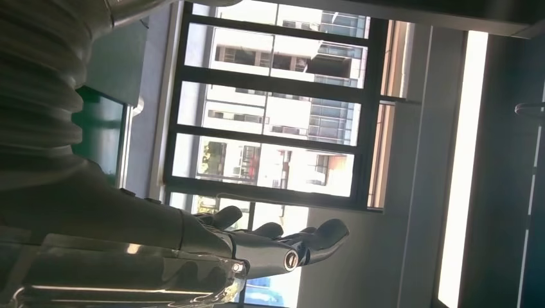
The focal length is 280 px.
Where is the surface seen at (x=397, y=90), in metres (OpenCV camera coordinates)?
(1.057, -0.563, 2.311)

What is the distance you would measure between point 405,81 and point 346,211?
117.9 cm

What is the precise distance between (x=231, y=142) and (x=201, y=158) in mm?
315

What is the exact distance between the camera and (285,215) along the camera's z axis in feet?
7.867

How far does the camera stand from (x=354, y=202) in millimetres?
2311

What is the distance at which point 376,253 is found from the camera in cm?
224.1

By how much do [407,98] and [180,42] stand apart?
1.924 m

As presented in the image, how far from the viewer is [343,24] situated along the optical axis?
237.7 cm

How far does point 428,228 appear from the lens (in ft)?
7.089

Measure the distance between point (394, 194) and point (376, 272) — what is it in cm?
65.2

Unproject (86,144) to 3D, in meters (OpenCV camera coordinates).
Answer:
(-0.404, -0.029, 0.599)

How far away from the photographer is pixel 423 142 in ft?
7.157

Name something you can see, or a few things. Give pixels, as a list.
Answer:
- large window (277, 109)

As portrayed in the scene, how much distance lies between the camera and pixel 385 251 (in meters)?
2.233

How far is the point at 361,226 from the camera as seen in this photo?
227.4 centimetres
